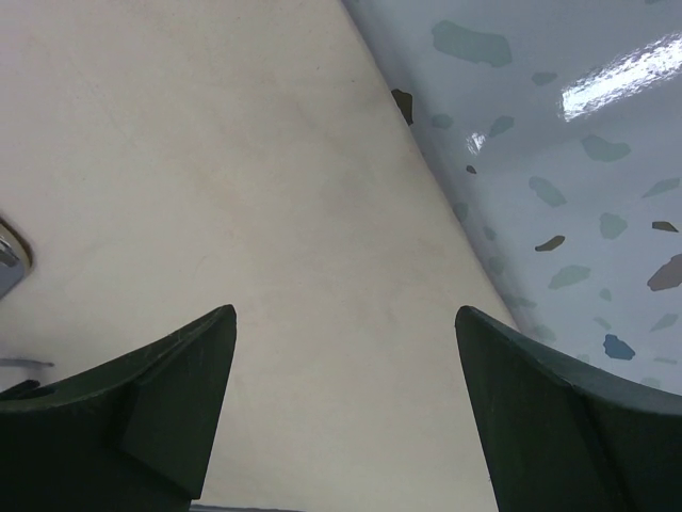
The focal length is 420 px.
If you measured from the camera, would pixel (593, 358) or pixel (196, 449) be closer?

Pixel (196, 449).

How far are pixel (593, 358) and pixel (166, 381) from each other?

22.9 cm.

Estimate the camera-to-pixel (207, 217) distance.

25.0 cm.

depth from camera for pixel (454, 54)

16.4 cm.

